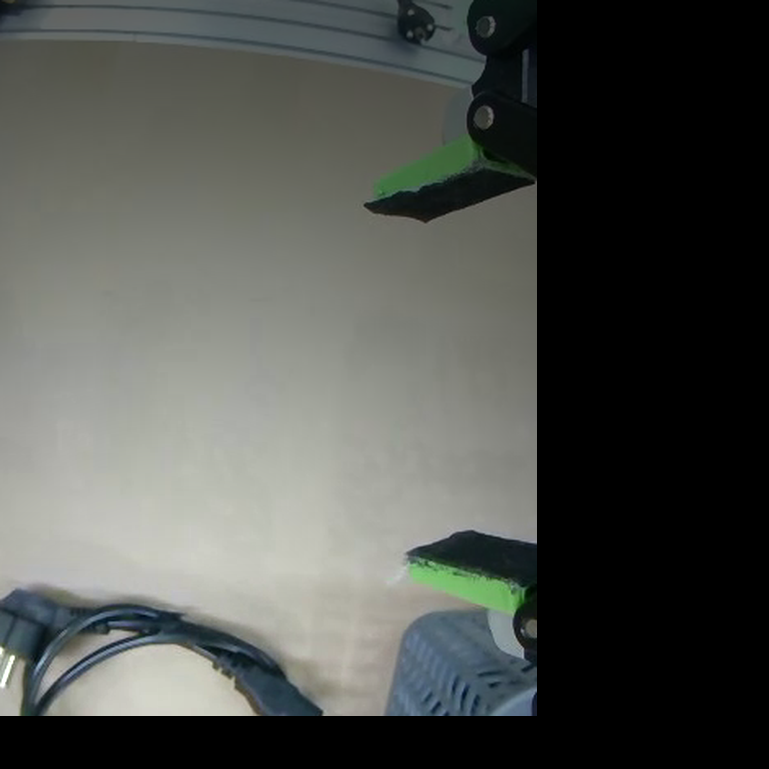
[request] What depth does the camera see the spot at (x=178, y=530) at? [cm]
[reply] 30
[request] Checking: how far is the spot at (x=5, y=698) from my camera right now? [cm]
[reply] 28
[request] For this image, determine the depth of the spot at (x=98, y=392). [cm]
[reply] 30
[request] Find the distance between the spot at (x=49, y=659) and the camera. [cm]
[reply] 26
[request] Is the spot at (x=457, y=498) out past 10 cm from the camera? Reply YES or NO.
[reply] YES
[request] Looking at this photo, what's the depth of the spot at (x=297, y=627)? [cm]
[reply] 30
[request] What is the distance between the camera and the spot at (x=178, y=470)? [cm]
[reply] 30
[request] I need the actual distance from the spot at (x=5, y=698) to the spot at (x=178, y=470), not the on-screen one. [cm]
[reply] 17
